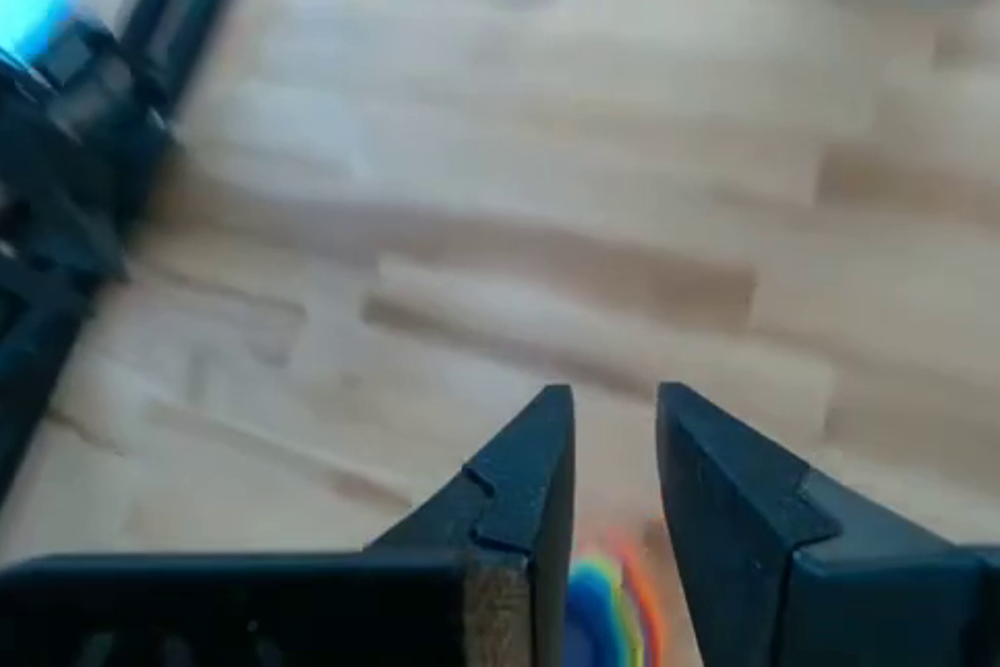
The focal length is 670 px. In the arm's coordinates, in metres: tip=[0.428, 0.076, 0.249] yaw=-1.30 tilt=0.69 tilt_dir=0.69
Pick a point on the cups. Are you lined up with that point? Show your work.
Cups: pixel (603, 601)
Going straight down, the gripper lands at: (738, 454)
Gap right in the image ~ -0.054 m
Gap up in the image ~ -0.062 m
Image right, in the arm's axes = (cos(yaw), sin(yaw)) = (cos(-1.30), sin(-1.30)) = (0.267, -0.964)
Image up, in the arm's axes = (-sin(yaw), cos(yaw)) = (0.964, 0.267)
Move = gap right * image right + gap up * image up = -0.054 * (0.267, -0.964) + (-0.062) * (0.964, 0.267) = (-0.074, 0.036) m
Target = tip + move = (0.428, 0.076) + (-0.074, 0.036) = (0.354, 0.112) m
Distance to move = sqrt((-0.074)**2 + 0.036**2) = 0.082 m
Lined up (within 0.02 m)? 0.082 >= 0.02, so no
